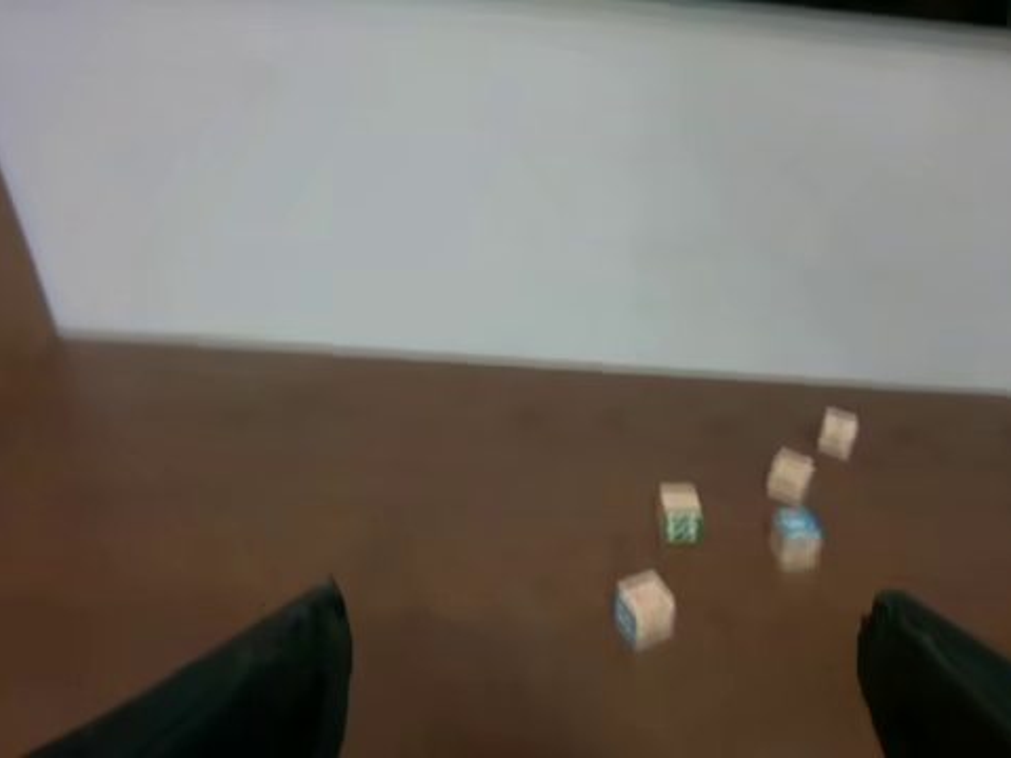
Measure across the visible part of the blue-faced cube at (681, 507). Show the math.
Real span ≈ 4.7 cm
Opposite edges: (681, 483), (681, 542)
Span in the image = 542 − 483 = 59 px
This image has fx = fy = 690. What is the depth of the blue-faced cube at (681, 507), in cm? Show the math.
Distance from the camera = focal length × real span / span in the image = 690 × 4.7 / 59 = 55.0 cm
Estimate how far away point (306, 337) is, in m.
0.751
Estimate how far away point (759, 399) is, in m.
0.746
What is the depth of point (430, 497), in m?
0.572
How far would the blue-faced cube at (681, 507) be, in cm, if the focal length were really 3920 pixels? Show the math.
Distance from the camera = focal length × real span / span in the image = 3920 × 4.7 / 59 = 312.3 cm
